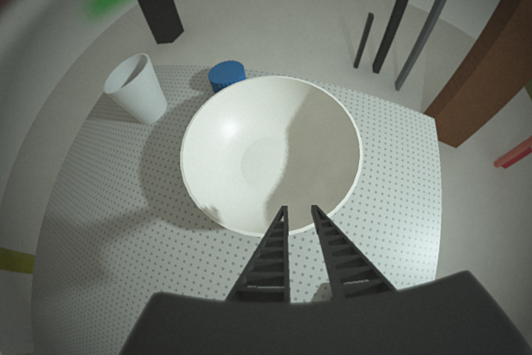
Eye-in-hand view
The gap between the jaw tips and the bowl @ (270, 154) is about 127 mm.
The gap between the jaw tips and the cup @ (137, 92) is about 250 mm.
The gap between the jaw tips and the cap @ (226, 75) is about 234 mm.
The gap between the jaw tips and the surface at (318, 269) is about 107 mm.
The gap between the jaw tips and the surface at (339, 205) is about 52 mm.
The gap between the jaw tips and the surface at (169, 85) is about 326 mm.
